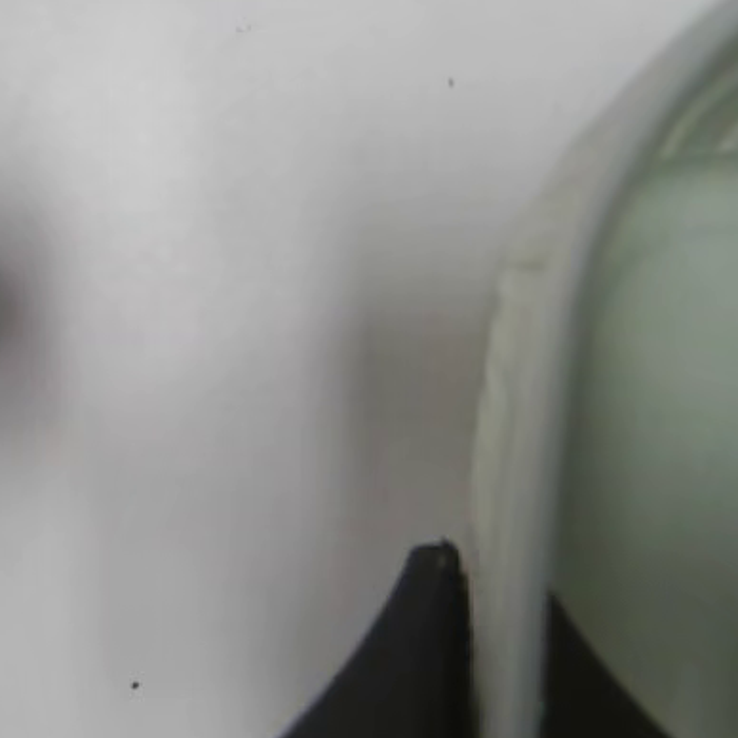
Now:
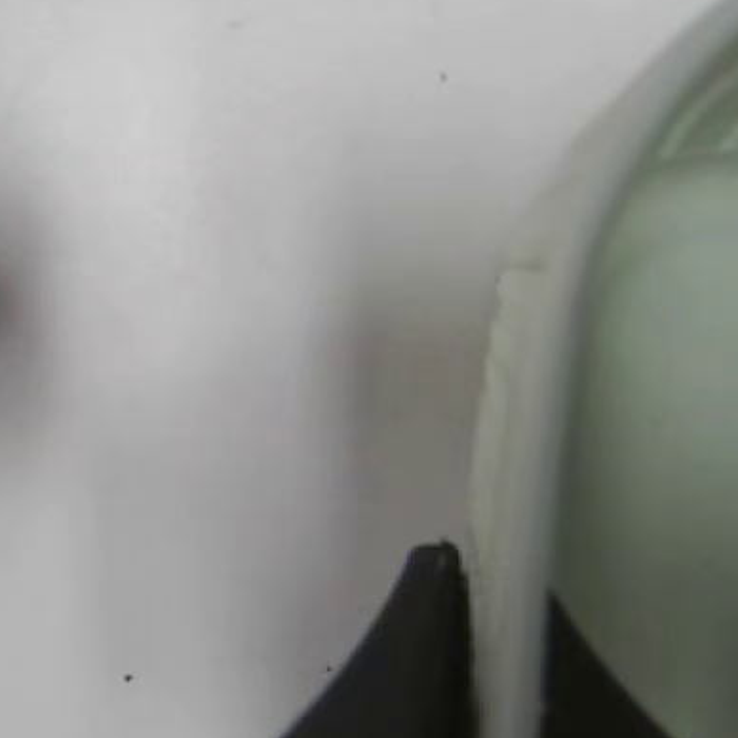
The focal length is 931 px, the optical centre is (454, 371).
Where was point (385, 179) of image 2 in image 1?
[388, 183]
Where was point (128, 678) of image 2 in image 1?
[133, 685]
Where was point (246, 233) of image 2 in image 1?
[250, 237]
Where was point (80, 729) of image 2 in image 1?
[87, 736]
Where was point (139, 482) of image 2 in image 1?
[145, 487]
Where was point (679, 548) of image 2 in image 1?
[686, 550]
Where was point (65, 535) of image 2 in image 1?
[71, 541]
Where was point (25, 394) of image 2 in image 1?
[30, 400]
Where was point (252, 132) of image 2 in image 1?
[255, 137]
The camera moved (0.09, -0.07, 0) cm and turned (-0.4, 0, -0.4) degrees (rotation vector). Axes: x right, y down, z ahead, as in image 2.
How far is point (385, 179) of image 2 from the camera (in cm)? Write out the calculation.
In image 1: (388, 183)
Lens distortion: small
Corrected for the turn = (388, 183) rotated by (0.4, 0, 0.4) degrees = (389, 176)
Disparity in x = 389 - 385 = 4 px, too small to triangulate
Estimated depth ~ 19.0 cm
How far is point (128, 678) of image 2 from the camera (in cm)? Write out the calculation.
In image 1: (133, 685)
Lens distortion: small
Corrected for the turn = (133, 685) rotated by (0.4, 0, 0.4) degrees = (132, 676)
Disparity in x = 132 - 128 = 4 px, too small to triangulate
Estimated depth ~ 20.2 cm
